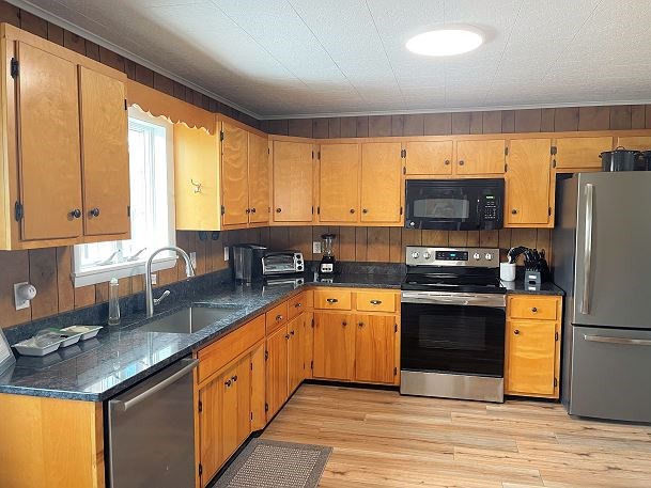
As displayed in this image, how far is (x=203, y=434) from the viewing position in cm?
234

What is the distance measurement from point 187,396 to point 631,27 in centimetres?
259

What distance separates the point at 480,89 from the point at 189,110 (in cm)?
196

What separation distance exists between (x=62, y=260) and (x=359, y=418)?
214cm

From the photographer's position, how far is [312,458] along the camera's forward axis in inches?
112

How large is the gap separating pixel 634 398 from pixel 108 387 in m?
3.24

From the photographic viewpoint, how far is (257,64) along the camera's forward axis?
289 cm

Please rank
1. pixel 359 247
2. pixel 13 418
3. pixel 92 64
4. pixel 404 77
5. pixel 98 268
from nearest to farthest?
pixel 13 418 → pixel 92 64 → pixel 98 268 → pixel 404 77 → pixel 359 247

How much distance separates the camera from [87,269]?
247 cm

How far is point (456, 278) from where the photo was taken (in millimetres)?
4101

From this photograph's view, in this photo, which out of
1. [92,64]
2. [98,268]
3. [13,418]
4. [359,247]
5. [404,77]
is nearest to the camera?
[13,418]

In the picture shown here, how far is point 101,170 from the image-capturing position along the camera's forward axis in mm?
2056

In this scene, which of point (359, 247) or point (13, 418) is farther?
point (359, 247)

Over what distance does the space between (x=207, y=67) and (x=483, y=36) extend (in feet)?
5.09

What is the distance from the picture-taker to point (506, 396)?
375 centimetres

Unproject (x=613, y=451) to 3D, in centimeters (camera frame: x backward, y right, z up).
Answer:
(-297, 170, -123)

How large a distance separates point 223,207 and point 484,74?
6.00 ft

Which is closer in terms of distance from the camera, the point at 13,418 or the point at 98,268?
the point at 13,418

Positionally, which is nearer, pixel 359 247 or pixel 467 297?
pixel 467 297

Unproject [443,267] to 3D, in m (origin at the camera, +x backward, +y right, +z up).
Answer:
(-4.19, 0.98, -0.20)

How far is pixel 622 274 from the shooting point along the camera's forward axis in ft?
10.5

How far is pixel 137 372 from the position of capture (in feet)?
5.85

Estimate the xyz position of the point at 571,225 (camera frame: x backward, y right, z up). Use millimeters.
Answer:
(-3423, 1678, 124)
